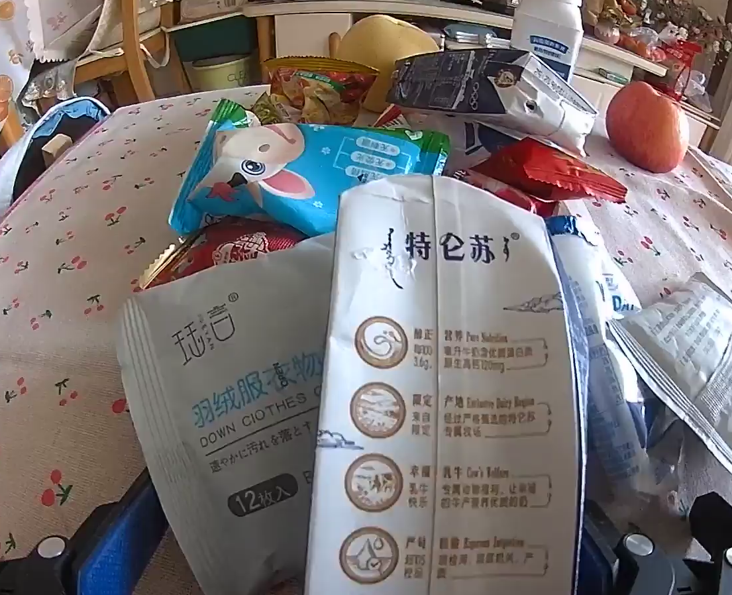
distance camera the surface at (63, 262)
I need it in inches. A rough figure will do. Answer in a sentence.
From where the picture was taken, the surface at (63, 262) is about 7 in away.
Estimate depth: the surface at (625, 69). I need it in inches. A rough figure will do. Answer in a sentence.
In this image, the depth of the surface at (625, 69) is roughly 42 in.
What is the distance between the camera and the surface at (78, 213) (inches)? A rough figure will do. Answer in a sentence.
The estimated depth of the surface at (78, 213) from the camera is 8 in.
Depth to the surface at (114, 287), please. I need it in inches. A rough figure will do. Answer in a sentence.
From the look of it, the surface at (114, 287) is 6 in from the camera.
